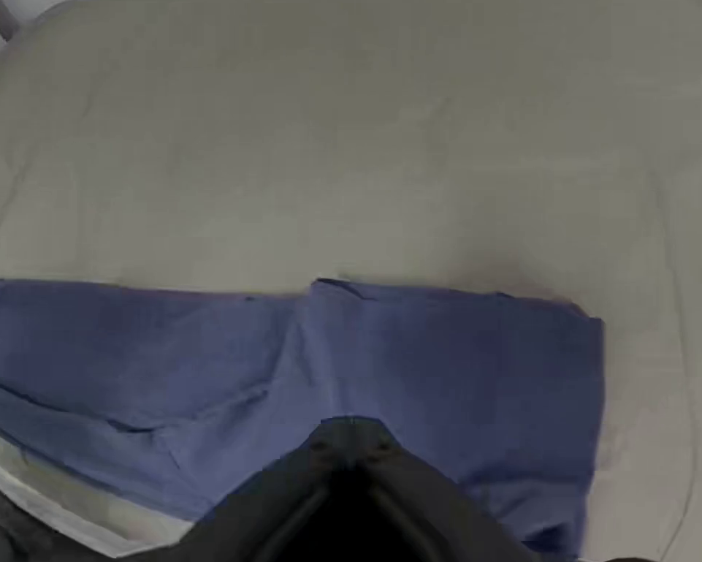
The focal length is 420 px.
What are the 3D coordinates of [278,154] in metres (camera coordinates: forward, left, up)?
(0.348, 0.064, 0.110)

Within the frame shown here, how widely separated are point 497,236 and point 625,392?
0.134m

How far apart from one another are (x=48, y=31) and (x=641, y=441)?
1.386 metres

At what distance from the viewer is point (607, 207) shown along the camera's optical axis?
261 millimetres

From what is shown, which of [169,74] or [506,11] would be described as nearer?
[506,11]

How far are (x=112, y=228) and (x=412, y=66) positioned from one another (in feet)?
1.085

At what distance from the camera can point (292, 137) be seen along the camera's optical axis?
1.159 ft

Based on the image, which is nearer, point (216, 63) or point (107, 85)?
point (216, 63)

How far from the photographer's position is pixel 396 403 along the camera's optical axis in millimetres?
221

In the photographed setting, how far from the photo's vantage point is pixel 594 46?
325mm

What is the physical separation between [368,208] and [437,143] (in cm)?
8.0

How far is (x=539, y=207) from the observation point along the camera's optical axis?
27.4 cm

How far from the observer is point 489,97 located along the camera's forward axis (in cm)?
32.5

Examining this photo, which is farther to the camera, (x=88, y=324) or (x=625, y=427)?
(x=88, y=324)

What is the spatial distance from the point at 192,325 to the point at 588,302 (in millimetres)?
271

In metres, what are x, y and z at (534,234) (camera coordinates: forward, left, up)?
(0.267, -0.126, 0.030)

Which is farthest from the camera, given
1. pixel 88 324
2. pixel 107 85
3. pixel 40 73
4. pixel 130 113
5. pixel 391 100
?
pixel 40 73

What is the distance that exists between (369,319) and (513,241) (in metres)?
0.113

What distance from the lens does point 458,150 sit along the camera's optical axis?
310 mm

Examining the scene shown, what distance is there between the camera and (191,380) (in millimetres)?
263

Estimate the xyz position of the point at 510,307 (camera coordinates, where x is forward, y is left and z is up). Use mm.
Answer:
(233, -93, -17)

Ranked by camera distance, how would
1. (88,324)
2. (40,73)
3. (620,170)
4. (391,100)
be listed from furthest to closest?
(40,73), (391,100), (88,324), (620,170)

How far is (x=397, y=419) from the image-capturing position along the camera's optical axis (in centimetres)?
21.7
